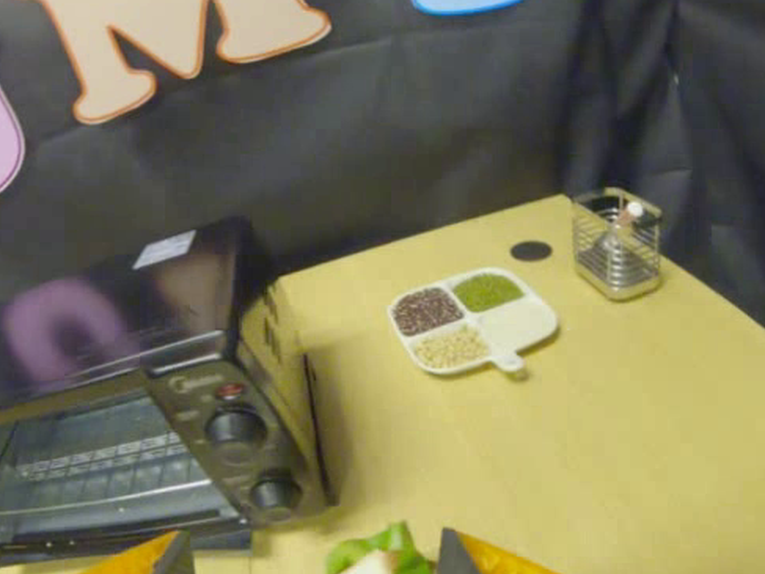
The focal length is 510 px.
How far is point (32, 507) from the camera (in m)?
0.398
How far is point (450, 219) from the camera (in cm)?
74.0
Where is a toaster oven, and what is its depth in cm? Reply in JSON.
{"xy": [88, 422], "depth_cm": 48.2}
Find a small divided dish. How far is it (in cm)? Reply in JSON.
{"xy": [465, 323], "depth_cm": 50.0}
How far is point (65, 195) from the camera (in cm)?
66.4
